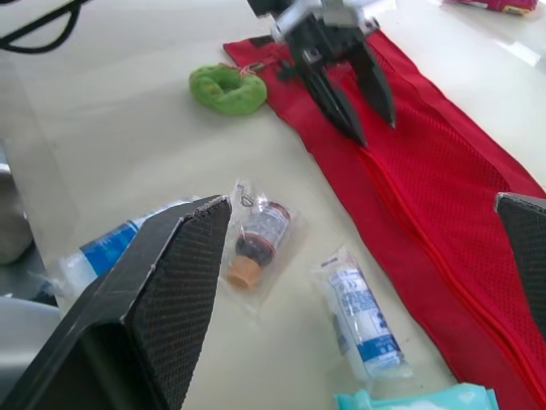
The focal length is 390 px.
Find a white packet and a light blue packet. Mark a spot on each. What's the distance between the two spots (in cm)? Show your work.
White packet: pixel (371, 350), depth ≈ 24.1 cm
Light blue packet: pixel (467, 405), depth ≈ 22.3 cm
Gap across the image ≈ 5.9 cm
Depth gap = 24.1 - 22.3 = 1.8 cm
Straight-line distance = √(gap across the image² + depth gap²) = √(5.9² + 1.8²) = 6.2 cm
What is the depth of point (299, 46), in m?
0.323
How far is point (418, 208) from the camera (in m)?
0.319
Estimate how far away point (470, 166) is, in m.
0.361
